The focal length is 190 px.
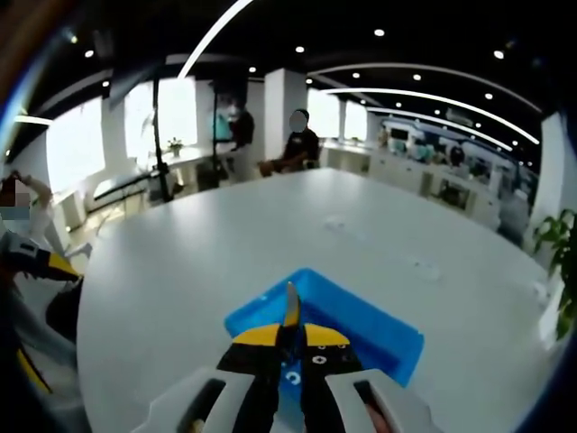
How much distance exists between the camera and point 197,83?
111.85 inches

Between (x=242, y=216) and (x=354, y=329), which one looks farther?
(x=242, y=216)

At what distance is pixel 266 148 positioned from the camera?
3829 mm

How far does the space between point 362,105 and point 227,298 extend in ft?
20.881

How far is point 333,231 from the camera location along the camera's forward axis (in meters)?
0.425

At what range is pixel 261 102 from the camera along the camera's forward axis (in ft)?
12.149

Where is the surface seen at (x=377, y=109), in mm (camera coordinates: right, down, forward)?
(2637, -3686, 4535)

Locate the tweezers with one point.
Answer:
(290, 311)

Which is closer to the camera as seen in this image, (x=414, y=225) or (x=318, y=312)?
(x=318, y=312)

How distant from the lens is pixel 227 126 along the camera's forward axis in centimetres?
145.2

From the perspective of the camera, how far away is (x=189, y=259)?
320 mm

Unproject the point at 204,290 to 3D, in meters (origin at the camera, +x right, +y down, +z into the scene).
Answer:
(-0.130, 0.091, 0.257)

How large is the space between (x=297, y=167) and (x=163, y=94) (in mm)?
3433

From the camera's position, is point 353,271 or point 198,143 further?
point 198,143

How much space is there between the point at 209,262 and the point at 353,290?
247 millimetres

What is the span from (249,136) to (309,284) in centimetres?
235.2

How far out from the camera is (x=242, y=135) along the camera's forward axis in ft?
6.831

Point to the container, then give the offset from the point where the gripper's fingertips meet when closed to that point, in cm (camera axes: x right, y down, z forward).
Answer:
(379,335), offset (9.4, 5.5, 4.8)

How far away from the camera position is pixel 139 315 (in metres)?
0.194
